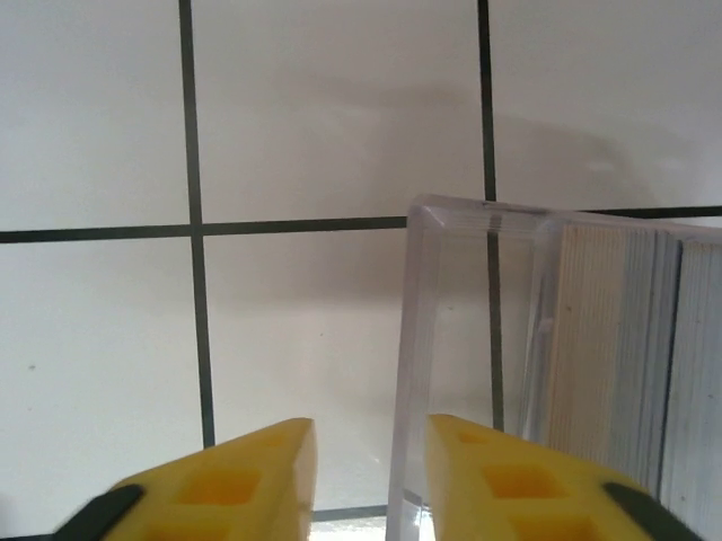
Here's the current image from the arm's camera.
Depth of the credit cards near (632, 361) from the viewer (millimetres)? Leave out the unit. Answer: 159
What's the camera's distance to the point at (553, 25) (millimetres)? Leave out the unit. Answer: 154
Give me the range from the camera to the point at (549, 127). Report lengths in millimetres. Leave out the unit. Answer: 155
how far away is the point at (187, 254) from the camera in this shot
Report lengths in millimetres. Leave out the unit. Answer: 147
